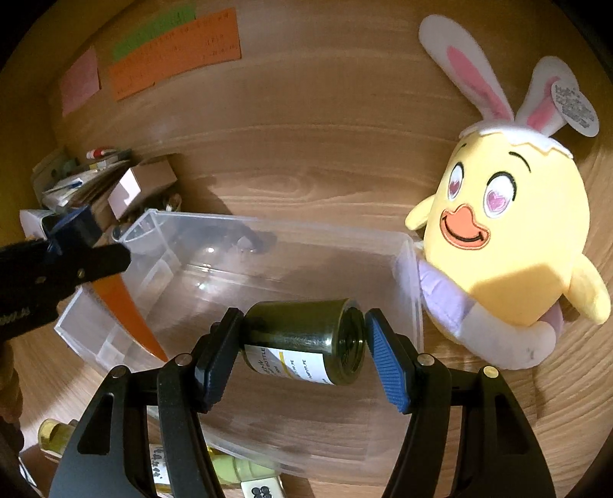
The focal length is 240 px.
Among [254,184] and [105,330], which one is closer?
[105,330]

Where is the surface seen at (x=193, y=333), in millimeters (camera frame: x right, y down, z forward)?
(-100, 73, 193)

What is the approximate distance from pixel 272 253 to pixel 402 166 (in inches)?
6.27

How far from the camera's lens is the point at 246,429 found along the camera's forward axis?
133mm

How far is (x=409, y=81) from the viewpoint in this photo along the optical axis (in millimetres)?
157

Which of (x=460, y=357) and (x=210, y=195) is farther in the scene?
(x=210, y=195)

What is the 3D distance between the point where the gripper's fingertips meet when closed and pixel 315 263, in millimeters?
93

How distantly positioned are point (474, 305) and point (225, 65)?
0.951 feet

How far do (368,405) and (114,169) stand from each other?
371mm

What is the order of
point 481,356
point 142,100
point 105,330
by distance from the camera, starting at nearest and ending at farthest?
point 481,356
point 105,330
point 142,100

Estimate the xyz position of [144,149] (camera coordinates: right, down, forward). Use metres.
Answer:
(-0.220, -0.147, 0.251)

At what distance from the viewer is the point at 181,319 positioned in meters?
0.20

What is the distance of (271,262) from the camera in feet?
0.75

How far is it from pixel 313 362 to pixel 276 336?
1.9 cm

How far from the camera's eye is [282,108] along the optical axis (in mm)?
201

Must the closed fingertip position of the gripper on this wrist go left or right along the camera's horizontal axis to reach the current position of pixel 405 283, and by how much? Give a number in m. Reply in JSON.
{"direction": "right", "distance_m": 0.070}

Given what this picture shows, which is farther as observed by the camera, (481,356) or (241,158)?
(241,158)

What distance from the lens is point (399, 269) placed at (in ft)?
0.56

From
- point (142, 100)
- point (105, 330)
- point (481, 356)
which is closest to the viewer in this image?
point (481, 356)

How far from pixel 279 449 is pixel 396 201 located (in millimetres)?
262

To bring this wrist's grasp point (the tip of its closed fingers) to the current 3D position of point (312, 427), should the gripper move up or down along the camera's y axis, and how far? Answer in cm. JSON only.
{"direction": "down", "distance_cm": 8.4}

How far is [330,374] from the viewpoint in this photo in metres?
0.09

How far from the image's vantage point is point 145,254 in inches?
8.33

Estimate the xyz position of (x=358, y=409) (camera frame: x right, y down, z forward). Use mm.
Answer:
(39, 110, 139)

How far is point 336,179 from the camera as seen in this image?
24.7cm

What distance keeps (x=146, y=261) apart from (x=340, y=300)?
8.55 inches

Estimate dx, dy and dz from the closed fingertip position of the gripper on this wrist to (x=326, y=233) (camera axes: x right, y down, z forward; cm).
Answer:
(1.8, -5.3, 5.2)
